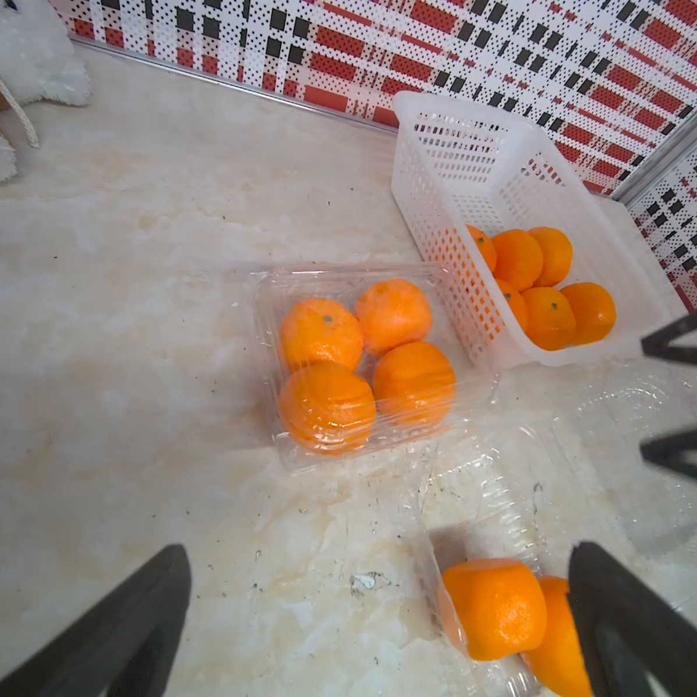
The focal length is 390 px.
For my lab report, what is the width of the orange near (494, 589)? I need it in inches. around 2.4 in
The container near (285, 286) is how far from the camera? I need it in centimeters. around 39.3 cm
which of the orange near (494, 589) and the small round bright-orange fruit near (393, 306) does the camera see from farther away the small round bright-orange fruit
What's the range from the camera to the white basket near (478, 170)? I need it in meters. around 0.595 m
